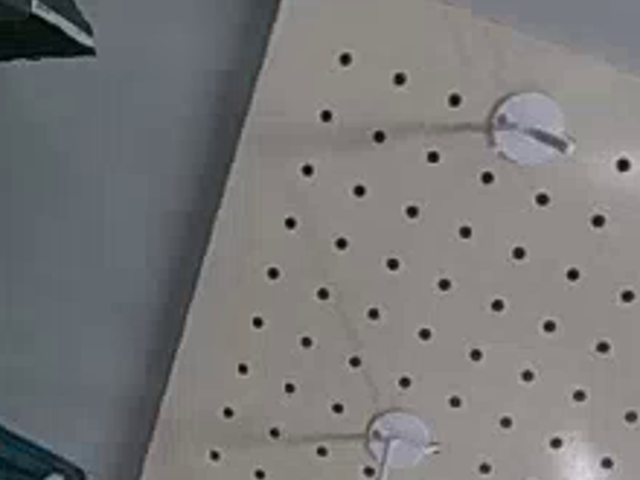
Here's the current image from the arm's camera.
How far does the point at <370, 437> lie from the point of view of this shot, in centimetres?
About 33.8 centimetres.
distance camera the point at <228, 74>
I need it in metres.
Its depth is about 0.363 metres.
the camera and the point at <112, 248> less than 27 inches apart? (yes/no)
yes
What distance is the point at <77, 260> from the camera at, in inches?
Somewhere near 16.0 inches.
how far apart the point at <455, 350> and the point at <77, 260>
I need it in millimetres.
Roughly 238 millimetres in a straight line.
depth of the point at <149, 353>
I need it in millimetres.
It's about 403 millimetres away.
